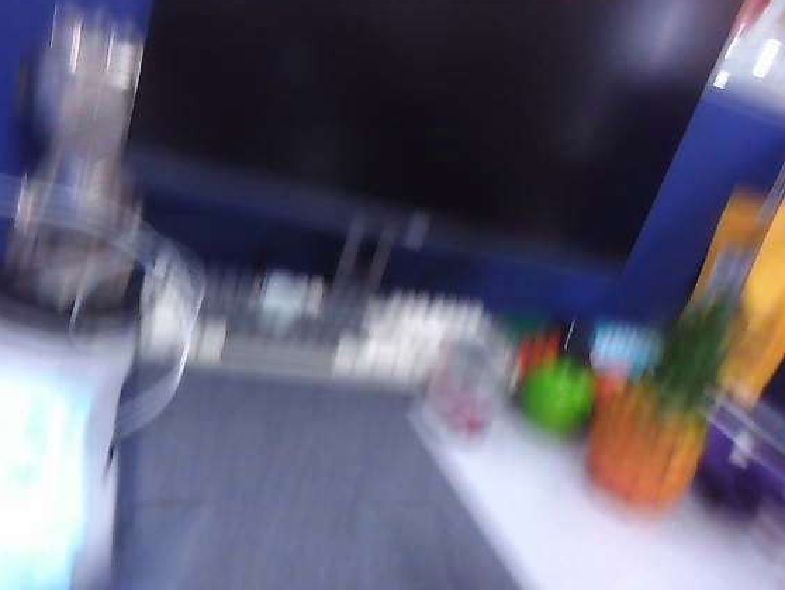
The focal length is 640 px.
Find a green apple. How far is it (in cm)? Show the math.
Location: (557, 389)
Endpoints: (542, 427), (574, 362)
Apparent size = √((574 − 542)² + (427 − 362)²) = 72 px
True size ≈ 8.4 cm
Depth = focal length × true size ÷ apparent size = 640 × 8.4 ÷ 72 = 74.7 cm
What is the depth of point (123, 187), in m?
0.627
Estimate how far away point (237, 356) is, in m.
0.628
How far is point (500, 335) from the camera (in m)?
0.811
